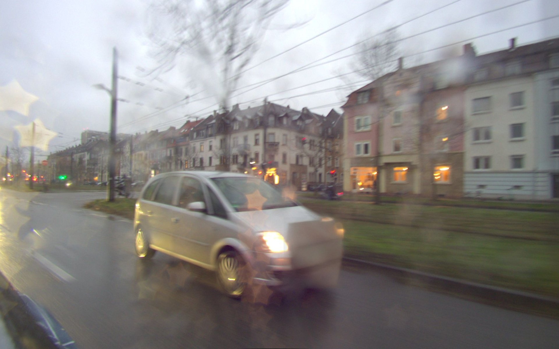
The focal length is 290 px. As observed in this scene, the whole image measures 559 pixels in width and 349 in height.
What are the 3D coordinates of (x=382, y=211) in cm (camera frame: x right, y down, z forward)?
(538, 187, 1457)

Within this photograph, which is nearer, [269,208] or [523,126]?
[269,208]

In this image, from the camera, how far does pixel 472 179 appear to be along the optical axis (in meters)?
31.4

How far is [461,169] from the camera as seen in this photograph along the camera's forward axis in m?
32.2

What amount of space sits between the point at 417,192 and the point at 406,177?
2198 mm

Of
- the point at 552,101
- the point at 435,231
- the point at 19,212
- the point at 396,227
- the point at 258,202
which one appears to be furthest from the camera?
the point at 552,101

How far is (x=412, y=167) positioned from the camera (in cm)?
3544

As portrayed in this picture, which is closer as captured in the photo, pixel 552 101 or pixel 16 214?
pixel 16 214

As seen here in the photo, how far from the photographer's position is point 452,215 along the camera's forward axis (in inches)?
504

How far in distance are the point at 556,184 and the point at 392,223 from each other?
28128mm

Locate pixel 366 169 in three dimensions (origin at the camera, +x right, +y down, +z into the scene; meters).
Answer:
(12.58, -0.55, 39.97)

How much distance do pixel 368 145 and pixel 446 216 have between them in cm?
2837

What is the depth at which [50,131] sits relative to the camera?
3323cm

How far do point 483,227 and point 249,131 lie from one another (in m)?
49.8

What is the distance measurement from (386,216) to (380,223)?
2.79 m

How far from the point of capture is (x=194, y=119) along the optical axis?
19.6 metres

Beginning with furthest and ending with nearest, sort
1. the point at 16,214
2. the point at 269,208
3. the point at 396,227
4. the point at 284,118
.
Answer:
the point at 284,118 > the point at 16,214 > the point at 396,227 > the point at 269,208

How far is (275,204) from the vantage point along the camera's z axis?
17.0ft

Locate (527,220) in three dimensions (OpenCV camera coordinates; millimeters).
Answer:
(9670, 1756, 11109)

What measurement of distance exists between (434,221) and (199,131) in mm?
66763

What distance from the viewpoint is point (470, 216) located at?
12463 mm

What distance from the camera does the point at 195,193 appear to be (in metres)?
4.31

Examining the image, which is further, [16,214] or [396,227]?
[16,214]
